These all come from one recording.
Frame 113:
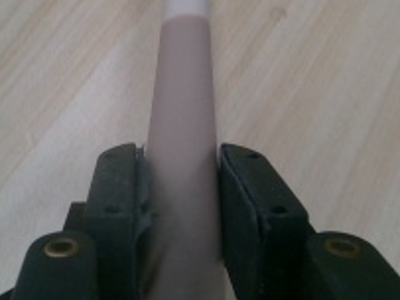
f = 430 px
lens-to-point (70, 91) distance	13 centimetres
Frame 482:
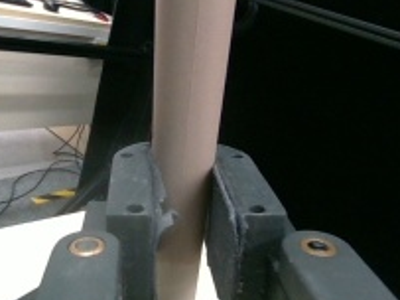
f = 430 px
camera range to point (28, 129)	172 centimetres
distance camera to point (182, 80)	8 centimetres
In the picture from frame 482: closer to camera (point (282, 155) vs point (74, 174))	Point (282, 155)
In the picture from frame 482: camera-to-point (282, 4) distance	131 centimetres
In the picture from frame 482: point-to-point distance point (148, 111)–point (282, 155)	51 centimetres
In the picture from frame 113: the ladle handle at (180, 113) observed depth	10 centimetres
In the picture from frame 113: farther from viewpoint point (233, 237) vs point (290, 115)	Point (290, 115)
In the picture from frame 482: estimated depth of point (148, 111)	157 centimetres
